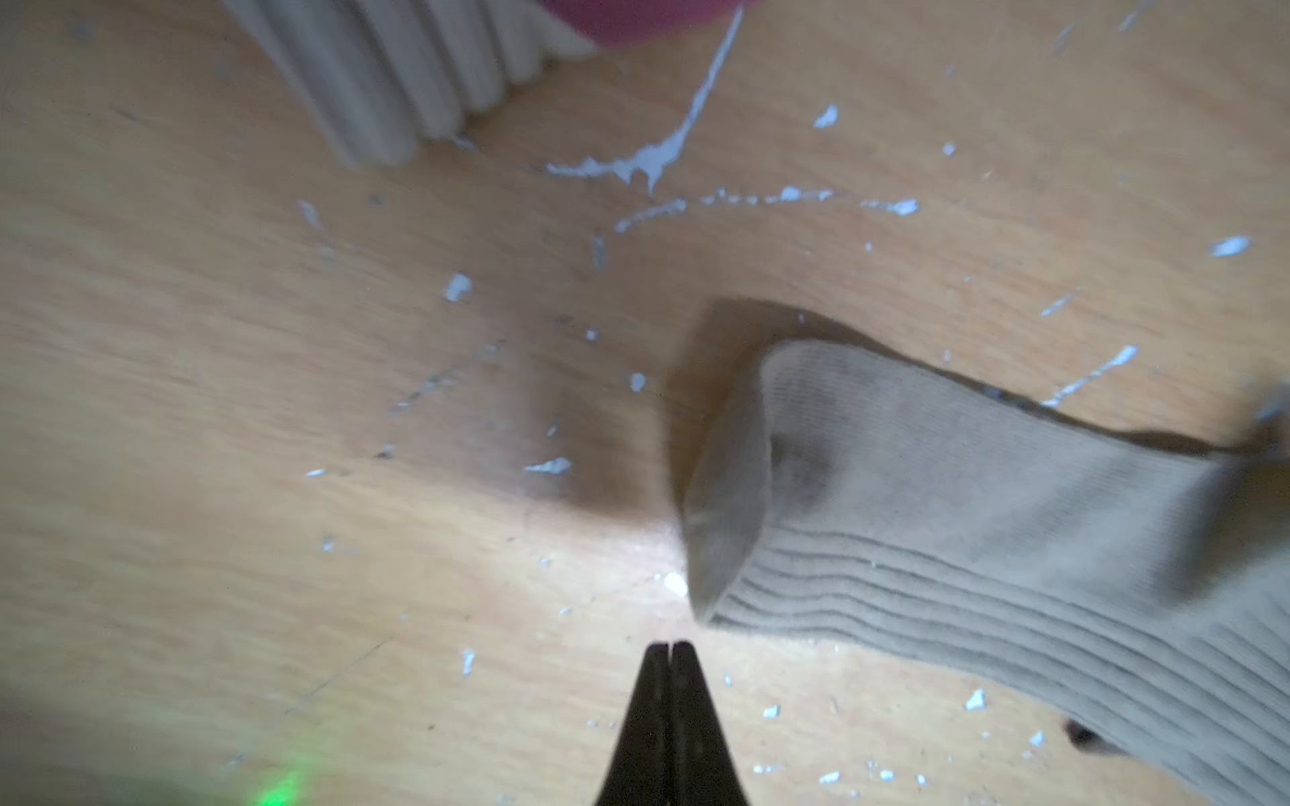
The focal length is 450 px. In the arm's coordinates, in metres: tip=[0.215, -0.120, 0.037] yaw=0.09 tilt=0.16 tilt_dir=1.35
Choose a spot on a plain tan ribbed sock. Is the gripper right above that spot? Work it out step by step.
Plain tan ribbed sock: at (911, 518)
Spot straight below the gripper: (648, 558)
Gap right in the picture ≈ 0.071 m
Gap up in the picture ≈ 0.012 m
Picture right, in the arm's axes = (cos(yaw), sin(yaw)) = (cos(0.09), sin(0.09)) = (0.996, 0.090)
Picture up, in the arm's axes = (-sin(yaw), cos(yaw)) = (-0.090, 0.996)
Move = gap right × picture right + gap up × picture up = 0.071 × (0.996, 0.090) + 0.012 × (-0.090, 0.996) = (0.070, 0.018) m
Target = tip + move = (0.215, -0.120) + (0.070, 0.018) = (0.285, -0.102) m
Length of the move = √(0.070² + 0.018²) = 0.072 m
Lined up (within 0.02 m)? 0.072 ≥ 0.02, so no
